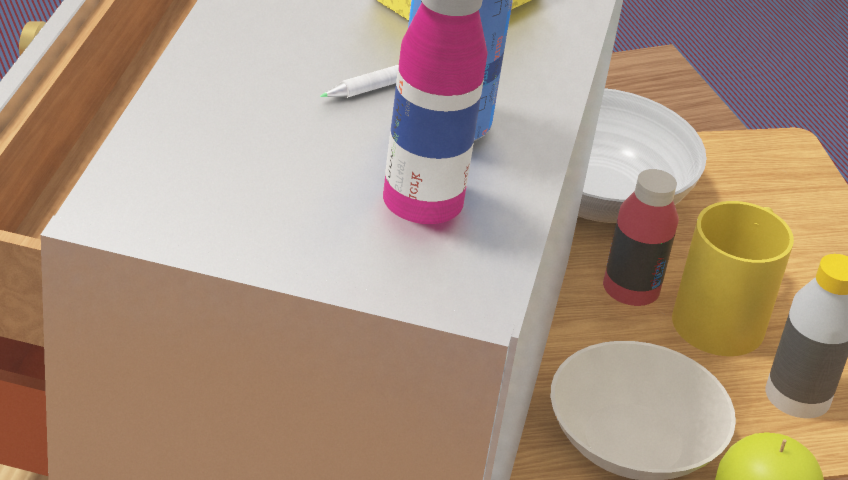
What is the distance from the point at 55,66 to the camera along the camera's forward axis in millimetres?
1048

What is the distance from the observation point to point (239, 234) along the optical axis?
35.14 inches

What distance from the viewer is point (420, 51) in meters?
0.86

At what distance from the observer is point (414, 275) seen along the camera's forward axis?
2.896 ft

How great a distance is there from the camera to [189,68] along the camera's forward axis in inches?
39.46

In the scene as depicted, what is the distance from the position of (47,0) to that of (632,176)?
6.788 ft

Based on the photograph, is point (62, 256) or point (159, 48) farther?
point (159, 48)

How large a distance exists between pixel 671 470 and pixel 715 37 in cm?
240.7

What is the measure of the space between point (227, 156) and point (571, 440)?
38.9cm

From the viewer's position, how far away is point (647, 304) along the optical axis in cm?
138.9

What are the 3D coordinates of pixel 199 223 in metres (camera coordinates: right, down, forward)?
(-0.114, -0.008, 0.896)

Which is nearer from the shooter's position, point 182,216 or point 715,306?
point 182,216

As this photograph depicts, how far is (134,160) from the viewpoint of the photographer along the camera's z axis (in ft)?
3.05

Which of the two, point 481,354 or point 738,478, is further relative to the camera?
point 738,478

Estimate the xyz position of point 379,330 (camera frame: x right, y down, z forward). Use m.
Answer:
(-0.022, 0.044, 0.861)

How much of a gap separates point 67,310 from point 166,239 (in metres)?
0.07

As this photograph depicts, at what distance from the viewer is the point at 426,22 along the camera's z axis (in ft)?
2.80
